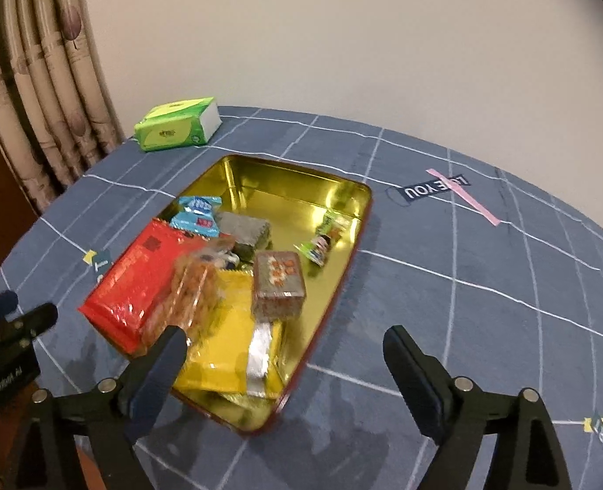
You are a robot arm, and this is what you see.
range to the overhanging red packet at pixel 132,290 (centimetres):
17
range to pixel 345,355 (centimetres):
19
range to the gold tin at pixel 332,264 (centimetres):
25
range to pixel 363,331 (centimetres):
21
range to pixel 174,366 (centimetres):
9
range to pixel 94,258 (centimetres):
25
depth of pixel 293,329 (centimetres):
21
